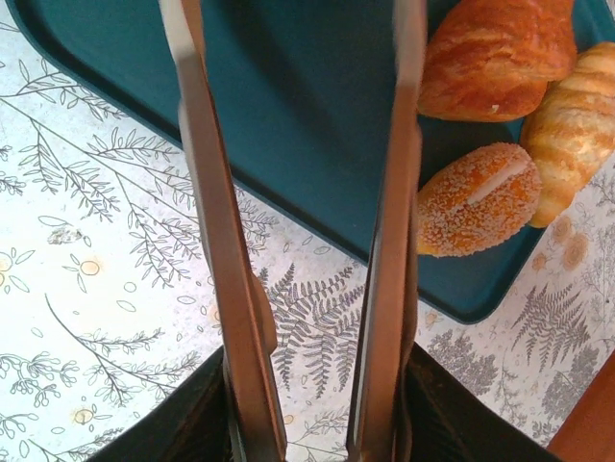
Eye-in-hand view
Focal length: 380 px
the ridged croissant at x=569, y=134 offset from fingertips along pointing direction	8 inches
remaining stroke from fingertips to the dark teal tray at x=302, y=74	6 inches
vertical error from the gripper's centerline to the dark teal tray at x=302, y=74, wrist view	Up 2 inches
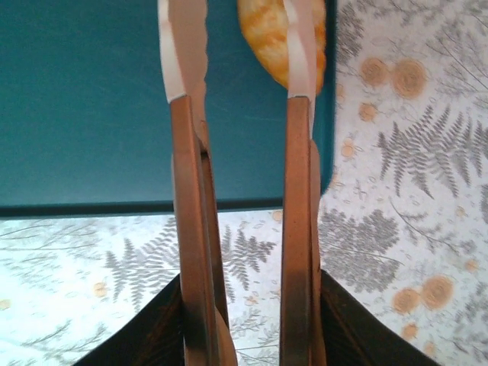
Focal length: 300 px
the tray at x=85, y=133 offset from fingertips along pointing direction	7 inches
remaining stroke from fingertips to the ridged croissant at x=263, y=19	7 inches
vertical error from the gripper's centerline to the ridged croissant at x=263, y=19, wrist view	Up 3 inches
